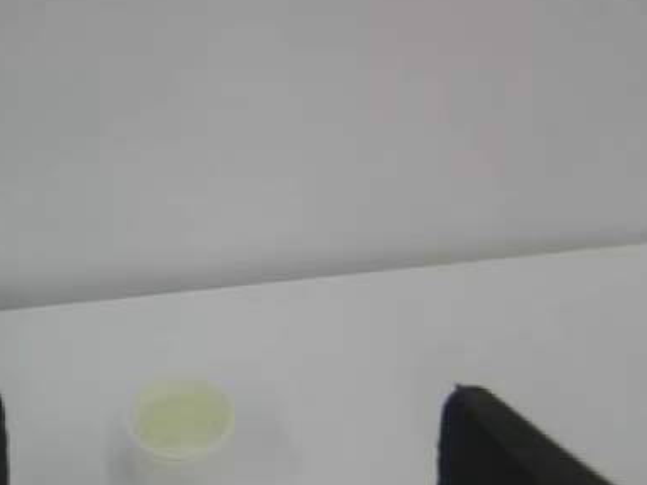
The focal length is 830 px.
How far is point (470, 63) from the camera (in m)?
0.67
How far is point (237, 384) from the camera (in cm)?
65.2
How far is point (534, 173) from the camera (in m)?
0.75
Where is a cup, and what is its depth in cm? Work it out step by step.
Pixel: (179, 418)
Endpoints: (132, 454), (225, 454)
Size in the image = 225 - 132 = 93 px
Real size: about 5.5 cm
Distance = focal length * real size / size in the image = 830 * 5.5 / 93 = 49.1 cm
